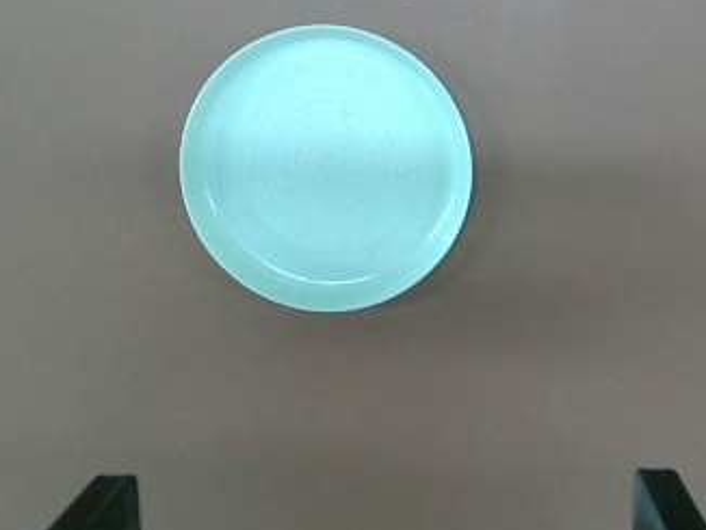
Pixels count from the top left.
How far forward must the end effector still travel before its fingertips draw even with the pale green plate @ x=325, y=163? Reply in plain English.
The forward distance from the fingertips along the tool axis to the pale green plate @ x=325, y=163 is 38.1 centimetres.
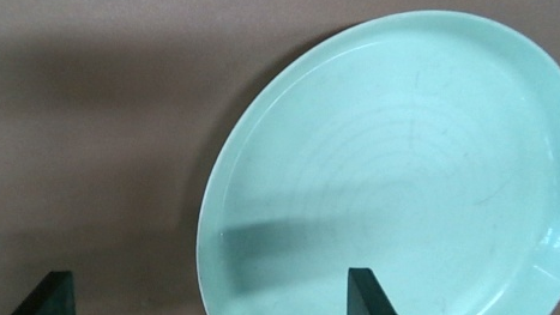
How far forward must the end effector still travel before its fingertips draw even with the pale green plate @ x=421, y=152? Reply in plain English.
The forward distance from the fingertips along the tool axis to the pale green plate @ x=421, y=152 is 4.1 centimetres.
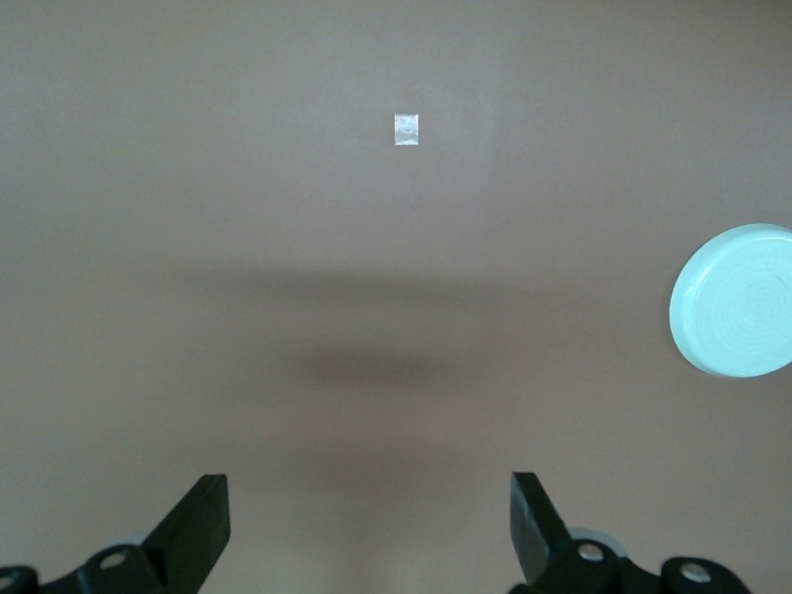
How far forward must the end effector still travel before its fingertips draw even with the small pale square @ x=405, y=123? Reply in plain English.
The forward distance from the fingertips along the tool axis to the small pale square @ x=405, y=123 is 33.8 centimetres.
